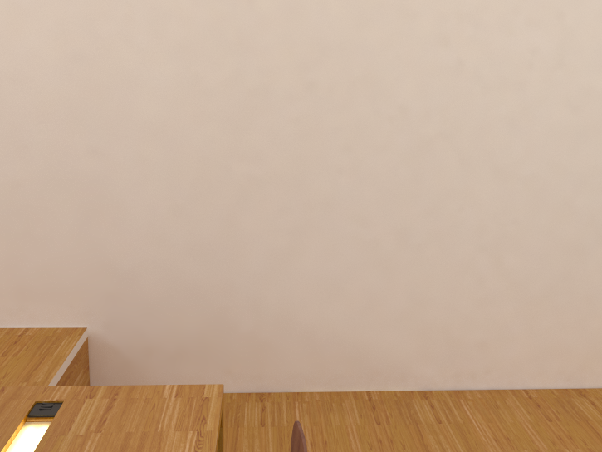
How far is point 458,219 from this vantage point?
385cm

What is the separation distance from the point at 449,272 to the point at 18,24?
2462 millimetres

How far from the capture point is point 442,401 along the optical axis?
3.90 m

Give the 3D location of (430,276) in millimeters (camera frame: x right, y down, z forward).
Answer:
(693, 269, 3907)

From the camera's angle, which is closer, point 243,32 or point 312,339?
point 243,32

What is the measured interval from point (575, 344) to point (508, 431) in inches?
30.3

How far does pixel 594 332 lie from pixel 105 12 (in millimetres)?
3060

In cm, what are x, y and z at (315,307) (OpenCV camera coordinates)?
(8, 43, 391)

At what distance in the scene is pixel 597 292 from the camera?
3.97 metres

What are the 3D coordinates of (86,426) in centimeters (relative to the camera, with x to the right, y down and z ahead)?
(-67, 62, 232)

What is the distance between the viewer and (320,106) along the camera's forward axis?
3.69 m

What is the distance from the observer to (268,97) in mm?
3671

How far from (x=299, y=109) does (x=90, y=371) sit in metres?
1.75

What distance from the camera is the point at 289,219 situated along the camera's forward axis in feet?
12.5

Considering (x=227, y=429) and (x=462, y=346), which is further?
(x=462, y=346)

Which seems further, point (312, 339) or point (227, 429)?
point (312, 339)

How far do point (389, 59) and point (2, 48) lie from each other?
1.85 metres

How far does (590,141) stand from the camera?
12.5 ft

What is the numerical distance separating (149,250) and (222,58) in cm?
103

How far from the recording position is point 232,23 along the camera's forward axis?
11.8 feet

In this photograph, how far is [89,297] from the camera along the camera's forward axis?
3.84 metres

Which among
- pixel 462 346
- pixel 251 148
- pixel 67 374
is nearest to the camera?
pixel 67 374

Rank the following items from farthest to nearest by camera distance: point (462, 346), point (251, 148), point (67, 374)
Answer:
1. point (462, 346)
2. point (251, 148)
3. point (67, 374)
